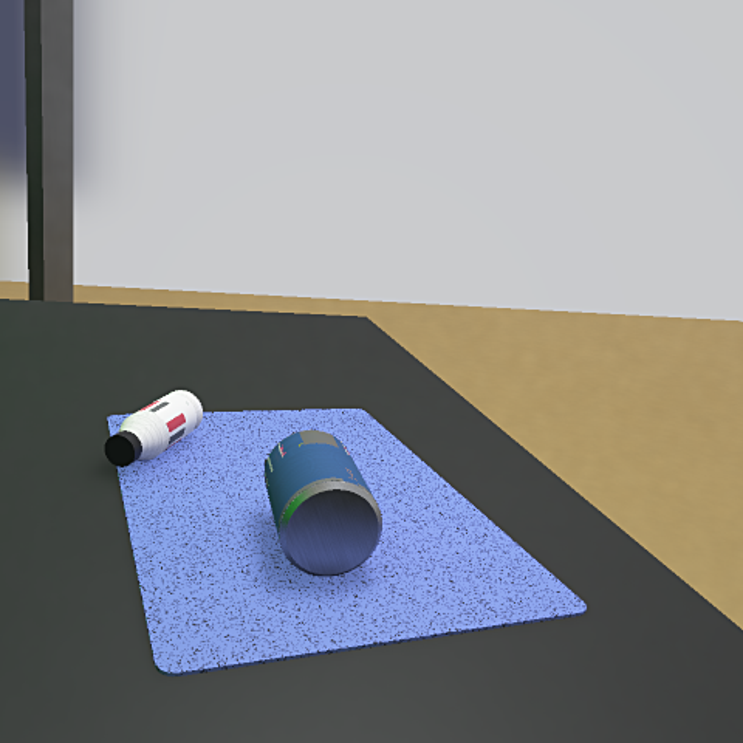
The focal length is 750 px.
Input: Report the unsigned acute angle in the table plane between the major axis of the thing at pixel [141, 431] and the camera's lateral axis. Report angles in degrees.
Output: 78
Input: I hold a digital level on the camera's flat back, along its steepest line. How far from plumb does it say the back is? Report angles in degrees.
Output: 15
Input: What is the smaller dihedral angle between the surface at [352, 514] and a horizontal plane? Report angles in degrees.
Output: 90
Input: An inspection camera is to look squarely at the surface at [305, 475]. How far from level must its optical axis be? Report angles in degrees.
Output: 61
